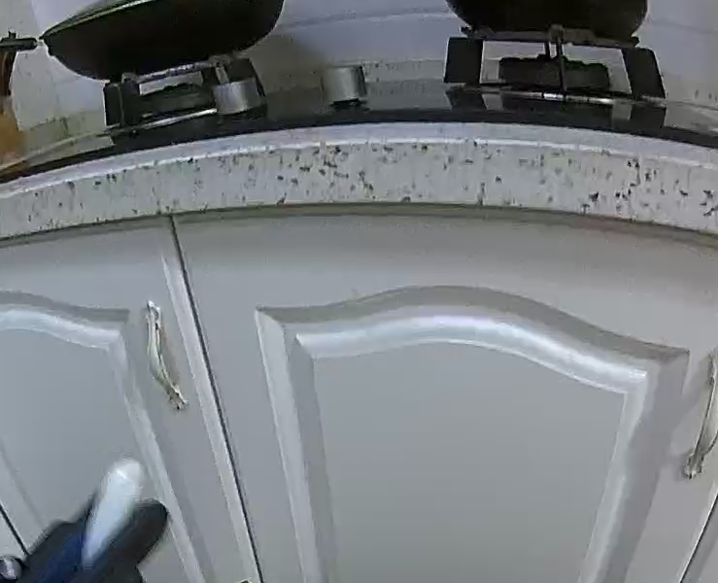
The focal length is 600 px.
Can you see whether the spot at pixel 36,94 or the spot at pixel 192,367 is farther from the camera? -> the spot at pixel 36,94
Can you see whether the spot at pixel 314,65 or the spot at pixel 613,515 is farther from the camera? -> the spot at pixel 314,65
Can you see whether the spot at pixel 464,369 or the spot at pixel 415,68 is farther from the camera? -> the spot at pixel 415,68
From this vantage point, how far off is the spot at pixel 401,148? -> Maybe 0.358 m.
